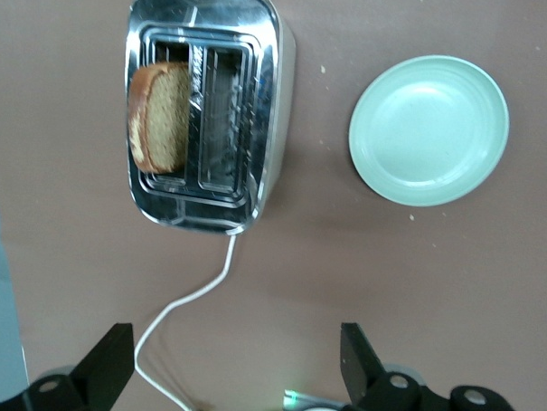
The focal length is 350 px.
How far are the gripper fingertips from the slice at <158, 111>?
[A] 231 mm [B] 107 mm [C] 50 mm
[A] 231 mm
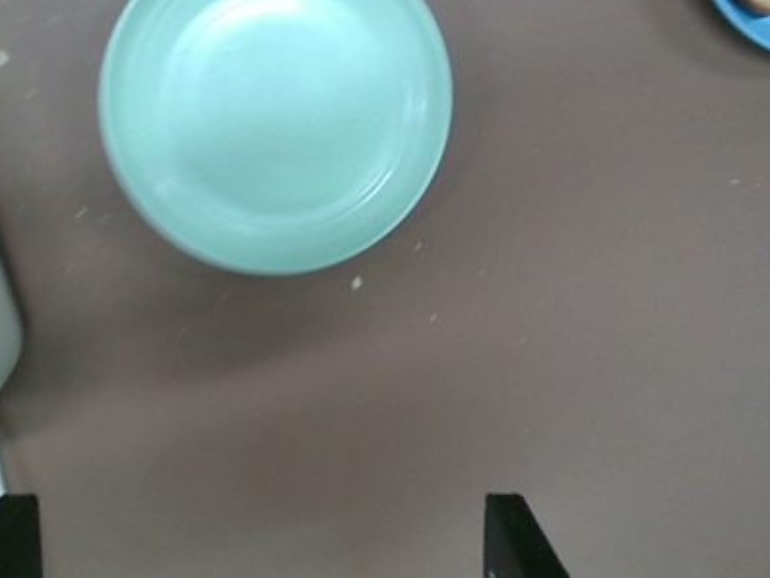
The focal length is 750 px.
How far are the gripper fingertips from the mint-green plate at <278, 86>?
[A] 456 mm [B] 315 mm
[B] 315 mm
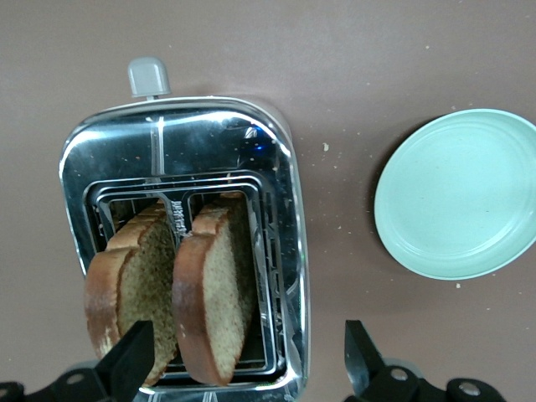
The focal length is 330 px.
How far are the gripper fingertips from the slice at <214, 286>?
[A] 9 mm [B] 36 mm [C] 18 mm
[B] 36 mm
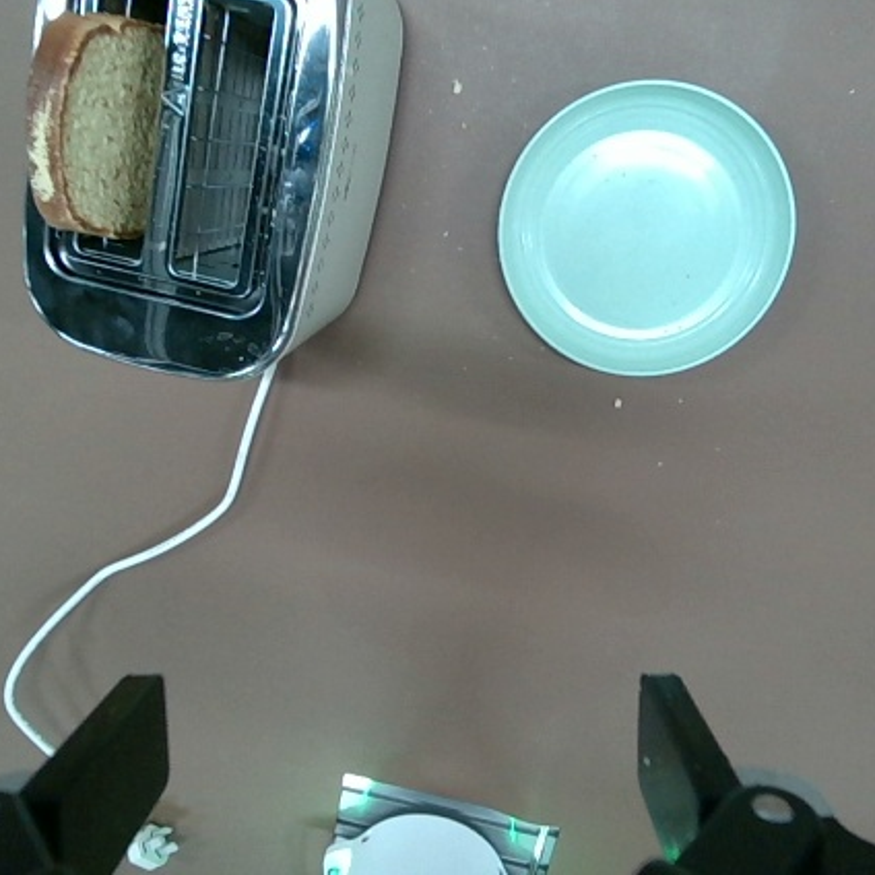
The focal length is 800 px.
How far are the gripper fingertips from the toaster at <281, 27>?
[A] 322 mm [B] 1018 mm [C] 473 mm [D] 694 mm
[A] 322 mm
